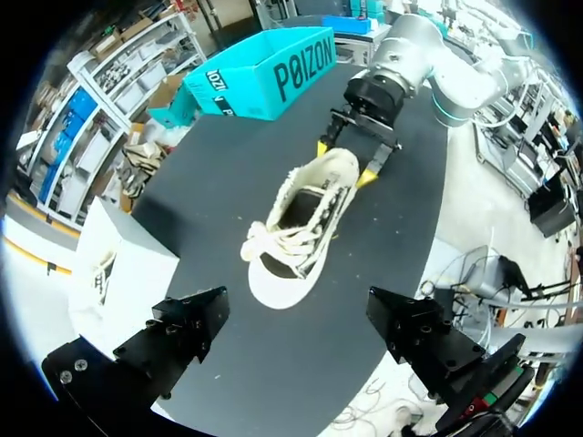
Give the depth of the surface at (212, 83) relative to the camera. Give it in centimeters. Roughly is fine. ~34 centimetres
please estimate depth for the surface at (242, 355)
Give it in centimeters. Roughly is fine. ~25 centimetres
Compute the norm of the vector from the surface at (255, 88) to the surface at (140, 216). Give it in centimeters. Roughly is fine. ~43 centimetres
